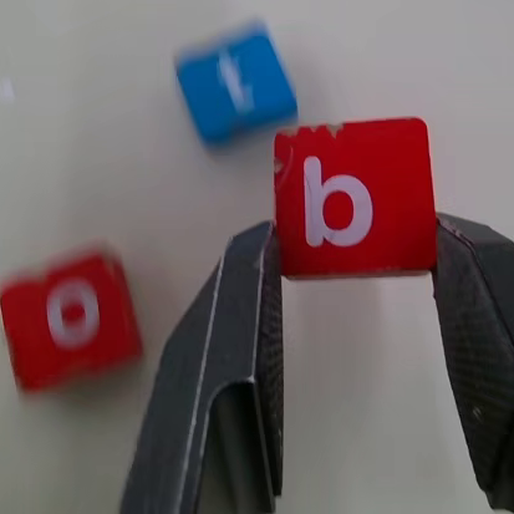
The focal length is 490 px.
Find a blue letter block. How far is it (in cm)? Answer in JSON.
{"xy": [234, 84], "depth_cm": 14.1}
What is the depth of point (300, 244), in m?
0.100
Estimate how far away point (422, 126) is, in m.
0.099
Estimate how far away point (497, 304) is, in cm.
6.7
